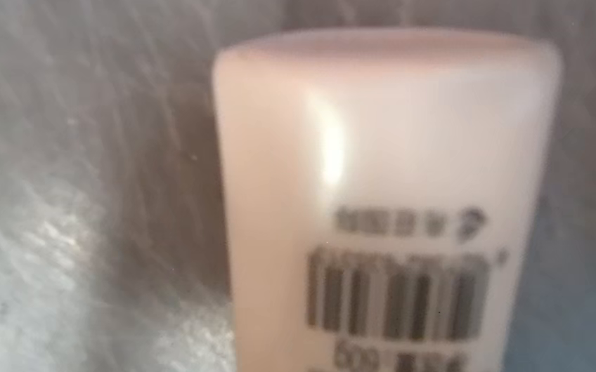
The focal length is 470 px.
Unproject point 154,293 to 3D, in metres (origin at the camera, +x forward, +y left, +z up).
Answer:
(0.081, 0.025, -0.018)

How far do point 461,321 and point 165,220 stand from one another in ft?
0.155

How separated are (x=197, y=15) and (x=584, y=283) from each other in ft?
0.247

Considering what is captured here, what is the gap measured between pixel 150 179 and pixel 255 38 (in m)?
0.026

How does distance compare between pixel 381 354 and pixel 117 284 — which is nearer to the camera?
pixel 381 354

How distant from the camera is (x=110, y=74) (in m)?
0.068

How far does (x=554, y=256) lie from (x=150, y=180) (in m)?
0.067

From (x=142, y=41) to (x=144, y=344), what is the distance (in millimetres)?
50

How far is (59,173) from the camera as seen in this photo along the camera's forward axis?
0.073 m

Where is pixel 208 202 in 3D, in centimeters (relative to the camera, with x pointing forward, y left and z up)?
(7.5, 1.5, -0.3)

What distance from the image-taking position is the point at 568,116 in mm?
73

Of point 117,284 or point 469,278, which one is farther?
point 117,284

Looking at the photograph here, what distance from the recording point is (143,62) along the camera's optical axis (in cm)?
6.8

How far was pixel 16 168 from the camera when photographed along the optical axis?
72 millimetres

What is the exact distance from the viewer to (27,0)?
6.4cm

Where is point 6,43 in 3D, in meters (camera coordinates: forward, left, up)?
(0.066, 0.042, 0.019)

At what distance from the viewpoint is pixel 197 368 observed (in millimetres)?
87

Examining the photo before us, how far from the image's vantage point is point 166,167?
0.073 meters

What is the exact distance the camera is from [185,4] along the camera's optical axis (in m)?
0.065
